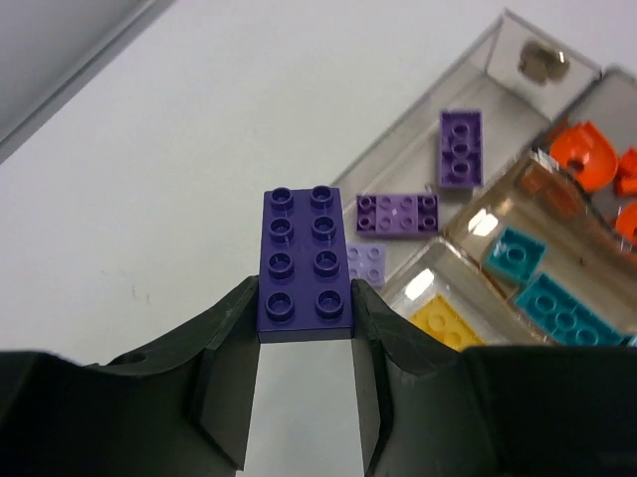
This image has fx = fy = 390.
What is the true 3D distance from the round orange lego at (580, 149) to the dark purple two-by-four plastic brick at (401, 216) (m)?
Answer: ~0.14 m
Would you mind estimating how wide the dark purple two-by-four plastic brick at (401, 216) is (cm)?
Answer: ~3 cm
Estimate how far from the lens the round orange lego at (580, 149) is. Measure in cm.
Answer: ~29 cm
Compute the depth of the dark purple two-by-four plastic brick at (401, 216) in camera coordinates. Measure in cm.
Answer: ~30 cm
